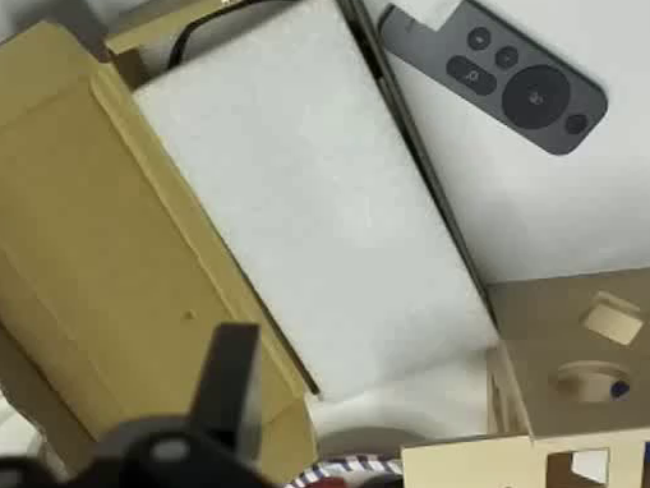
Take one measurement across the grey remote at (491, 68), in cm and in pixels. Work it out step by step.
True size ≈ 4.6 cm
Endpoints: (471, 102), (515, 31)
Apparent size = √((515 − 471)² + (102 − 31)²) = 84 px
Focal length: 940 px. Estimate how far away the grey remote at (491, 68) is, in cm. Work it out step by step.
Depth = focal length × true size ÷ apparent size = 940 × 4.6 ÷ 84 = 51.5 cm
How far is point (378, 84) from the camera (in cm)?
48.3
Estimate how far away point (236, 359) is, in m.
0.141
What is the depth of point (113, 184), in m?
0.491
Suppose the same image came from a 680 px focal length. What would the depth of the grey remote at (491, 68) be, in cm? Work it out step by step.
Depth = focal length × true size ÷ apparent size = 680 × 4.6 ÷ 84 = 37.2 cm
